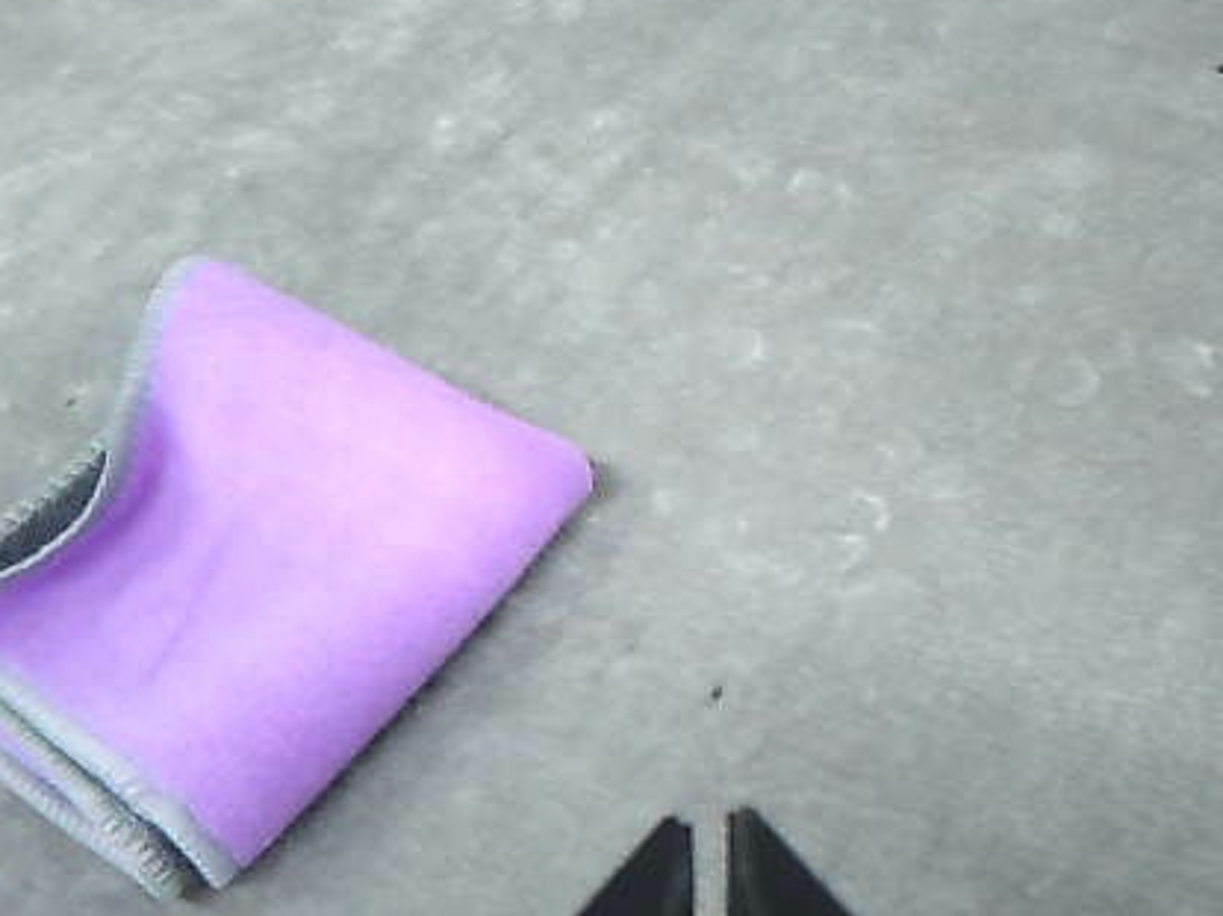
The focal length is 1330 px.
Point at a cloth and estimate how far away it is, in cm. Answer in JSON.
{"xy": [198, 619], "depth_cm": 31.0}
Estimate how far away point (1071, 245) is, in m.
0.35
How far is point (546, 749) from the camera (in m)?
0.29
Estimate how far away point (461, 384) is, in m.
0.36
